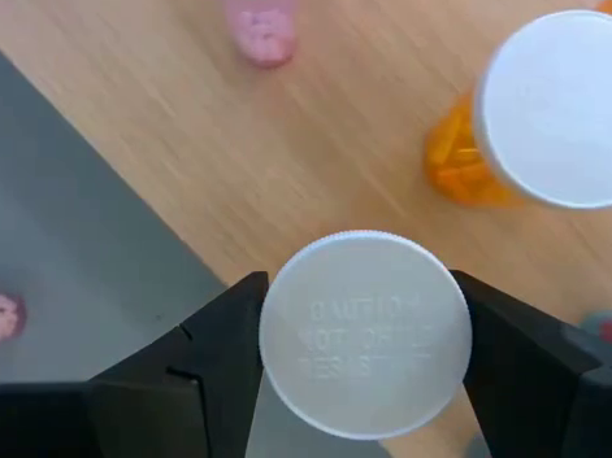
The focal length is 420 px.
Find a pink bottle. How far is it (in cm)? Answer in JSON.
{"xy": [255, 29], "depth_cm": 14.8}
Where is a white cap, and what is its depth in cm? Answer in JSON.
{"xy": [578, 107], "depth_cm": 9.0}
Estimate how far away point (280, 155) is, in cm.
15.7
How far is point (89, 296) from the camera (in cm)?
20.0
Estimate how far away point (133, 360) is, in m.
0.06
